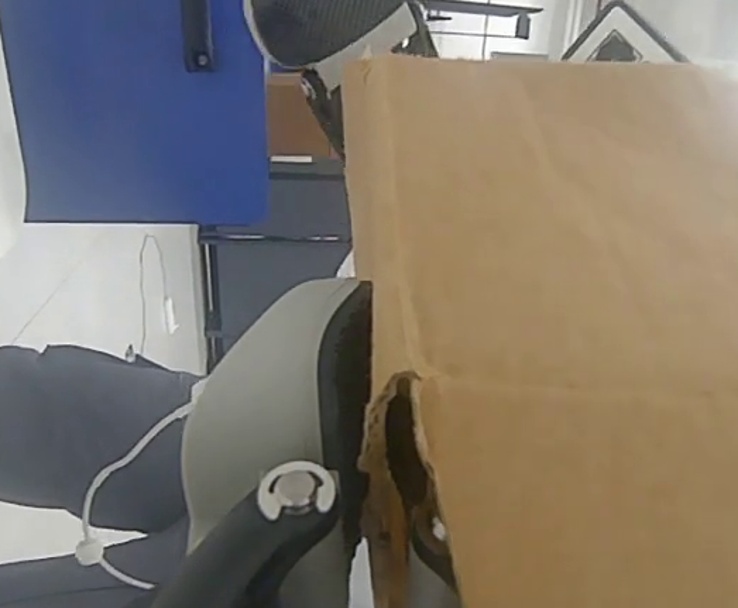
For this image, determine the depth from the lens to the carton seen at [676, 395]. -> 8 centimeters
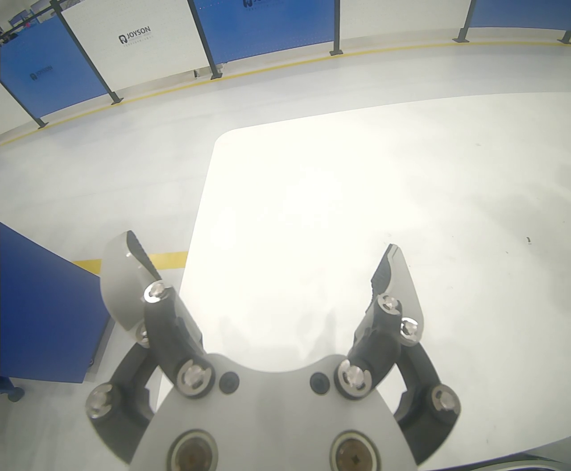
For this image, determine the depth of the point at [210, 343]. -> 25 centimeters
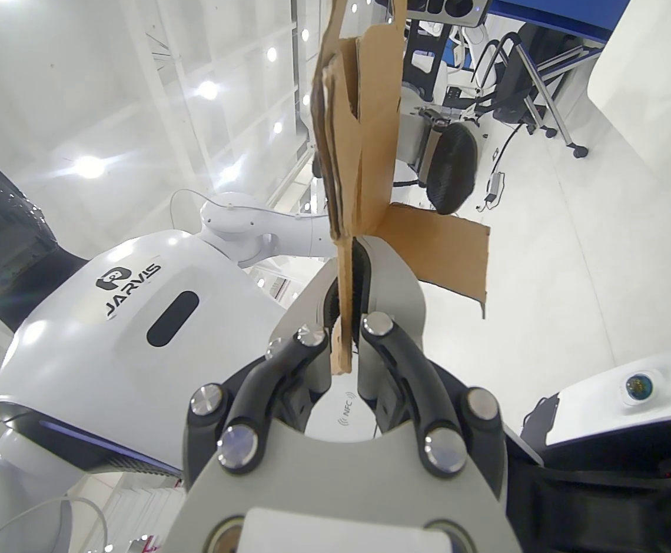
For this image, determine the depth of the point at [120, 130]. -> 364 centimeters
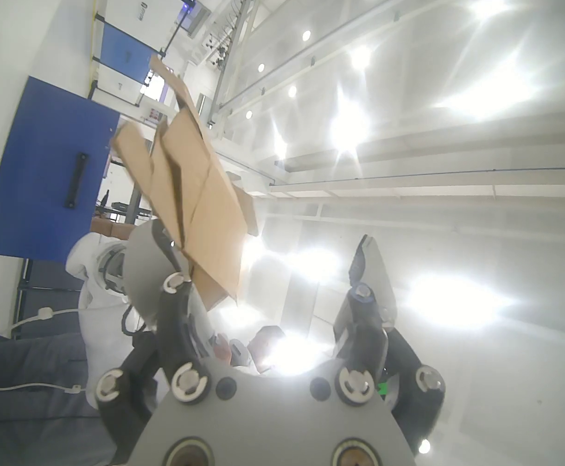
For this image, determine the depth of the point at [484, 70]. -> 310 centimeters
